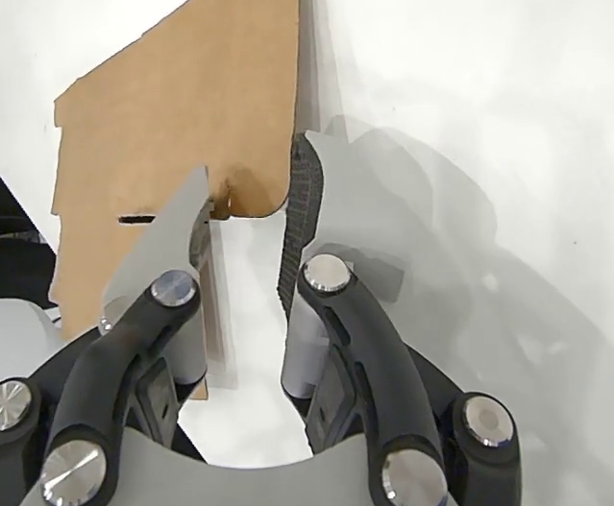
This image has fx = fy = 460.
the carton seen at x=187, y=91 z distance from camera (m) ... 0.162
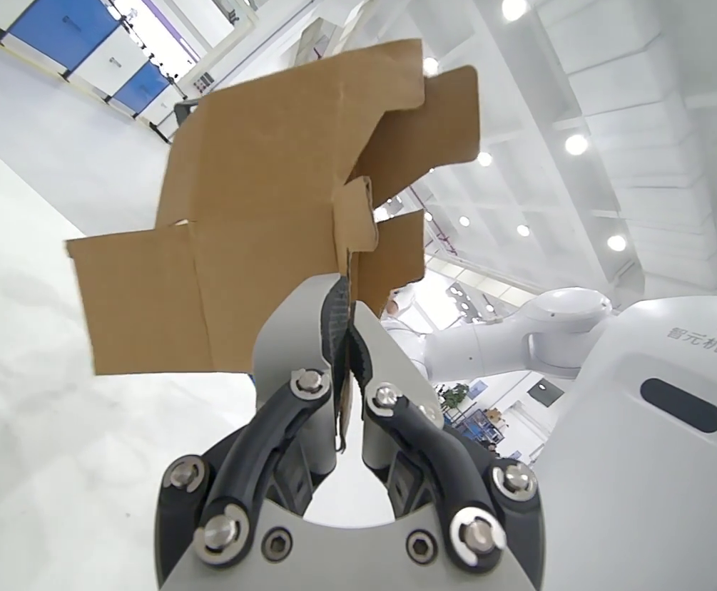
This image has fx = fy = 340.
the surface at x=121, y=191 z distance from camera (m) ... 2.927
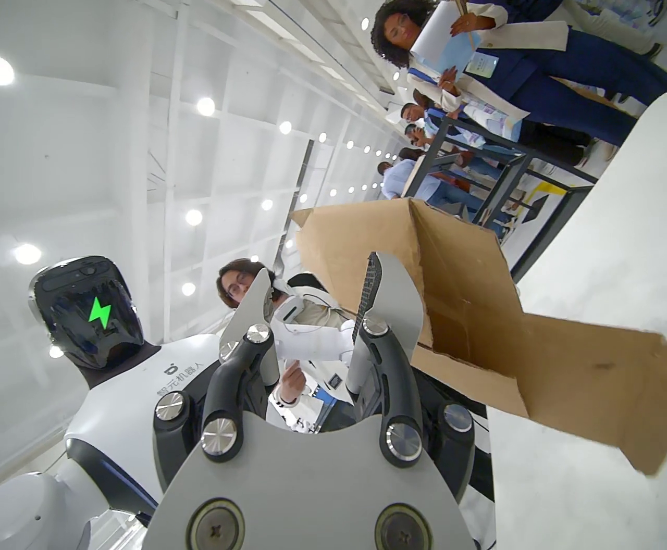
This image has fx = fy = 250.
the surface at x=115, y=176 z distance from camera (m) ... 2.764
